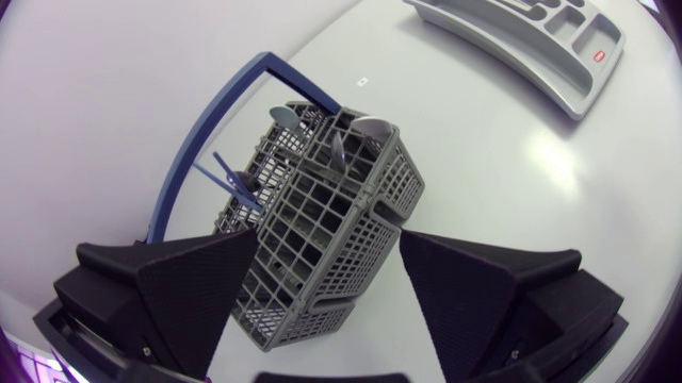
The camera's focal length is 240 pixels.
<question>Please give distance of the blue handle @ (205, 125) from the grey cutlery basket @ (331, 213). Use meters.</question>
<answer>About 0.109m</answer>
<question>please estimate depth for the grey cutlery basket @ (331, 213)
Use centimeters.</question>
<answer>About 17.9cm</answer>
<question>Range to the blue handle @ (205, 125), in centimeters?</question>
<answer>About 13.5cm</answer>
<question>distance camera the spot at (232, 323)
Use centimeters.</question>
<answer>About 33.3cm</answer>
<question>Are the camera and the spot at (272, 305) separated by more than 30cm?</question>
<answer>No</answer>
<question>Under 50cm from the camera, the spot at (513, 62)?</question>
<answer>Yes</answer>
